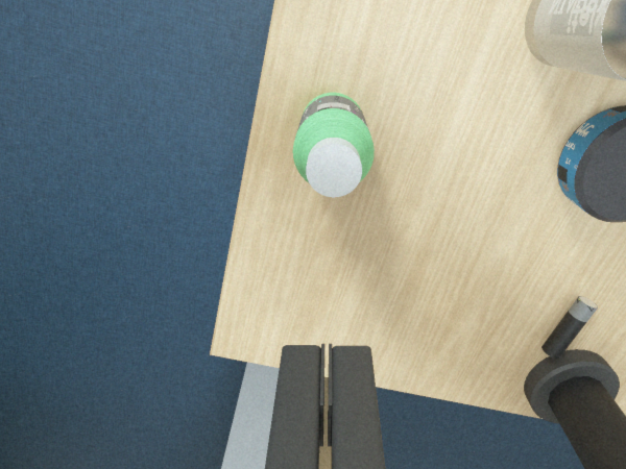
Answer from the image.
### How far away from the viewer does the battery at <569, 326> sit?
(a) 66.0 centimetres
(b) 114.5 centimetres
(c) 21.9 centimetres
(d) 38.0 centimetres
d

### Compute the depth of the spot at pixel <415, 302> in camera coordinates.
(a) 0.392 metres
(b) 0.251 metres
a

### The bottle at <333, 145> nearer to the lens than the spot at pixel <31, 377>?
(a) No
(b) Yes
b

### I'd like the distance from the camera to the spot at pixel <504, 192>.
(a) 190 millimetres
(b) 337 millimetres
b

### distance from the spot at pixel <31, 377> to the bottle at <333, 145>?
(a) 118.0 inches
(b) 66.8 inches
b

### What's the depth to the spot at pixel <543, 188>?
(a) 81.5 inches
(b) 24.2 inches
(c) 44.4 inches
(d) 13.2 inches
d

